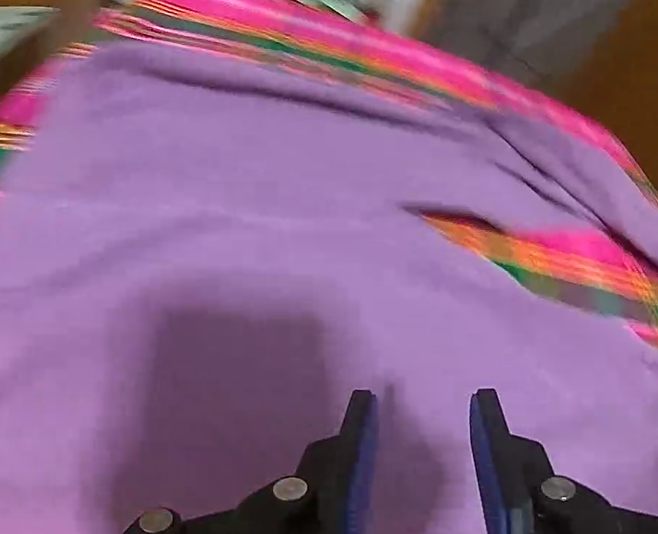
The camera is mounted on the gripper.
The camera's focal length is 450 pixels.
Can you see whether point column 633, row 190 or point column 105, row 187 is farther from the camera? point column 633, row 190
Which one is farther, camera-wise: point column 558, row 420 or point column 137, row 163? point column 137, row 163
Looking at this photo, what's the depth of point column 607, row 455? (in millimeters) 199 millimeters
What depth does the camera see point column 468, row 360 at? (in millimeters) 216 millimeters
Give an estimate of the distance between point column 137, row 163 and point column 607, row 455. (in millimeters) 317 millimeters
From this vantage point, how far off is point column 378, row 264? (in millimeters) 236 millimeters
